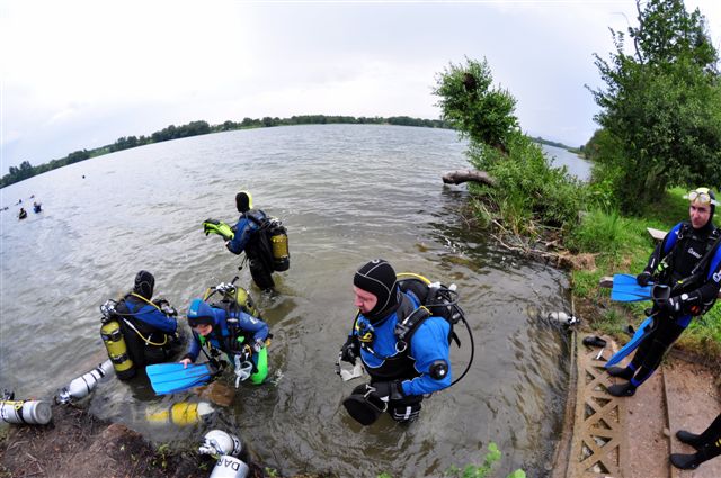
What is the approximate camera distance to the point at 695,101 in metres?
9.75

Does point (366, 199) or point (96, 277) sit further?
point (366, 199)

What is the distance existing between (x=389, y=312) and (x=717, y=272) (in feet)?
12.6

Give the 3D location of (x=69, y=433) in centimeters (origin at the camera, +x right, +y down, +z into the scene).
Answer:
(-412, 276, 480)

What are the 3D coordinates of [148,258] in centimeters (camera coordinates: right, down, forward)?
(-698, 63, 1116)

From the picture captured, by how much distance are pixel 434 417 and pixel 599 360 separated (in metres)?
2.84

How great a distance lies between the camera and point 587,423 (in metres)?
4.33

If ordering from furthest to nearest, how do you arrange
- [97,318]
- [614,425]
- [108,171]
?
[108,171]
[97,318]
[614,425]

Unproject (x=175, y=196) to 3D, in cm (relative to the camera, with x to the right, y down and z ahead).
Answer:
(-1081, -250, 1981)

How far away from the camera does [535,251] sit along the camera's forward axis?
909 centimetres

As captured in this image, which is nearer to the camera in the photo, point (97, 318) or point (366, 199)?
point (97, 318)

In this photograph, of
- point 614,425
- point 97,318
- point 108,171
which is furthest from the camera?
point 108,171

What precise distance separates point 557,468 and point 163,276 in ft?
32.4

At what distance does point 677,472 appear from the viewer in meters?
3.61

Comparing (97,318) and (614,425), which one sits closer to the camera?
(614,425)

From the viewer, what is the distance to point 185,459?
165 inches

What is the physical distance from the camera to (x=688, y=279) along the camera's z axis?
158 inches

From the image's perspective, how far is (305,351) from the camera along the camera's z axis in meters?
6.22

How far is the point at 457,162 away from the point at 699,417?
2579cm

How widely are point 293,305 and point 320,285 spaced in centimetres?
101

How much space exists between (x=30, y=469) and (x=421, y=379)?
5.11 meters

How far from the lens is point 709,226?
3.99 m

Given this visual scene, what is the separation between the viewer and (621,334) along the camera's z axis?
5.84m
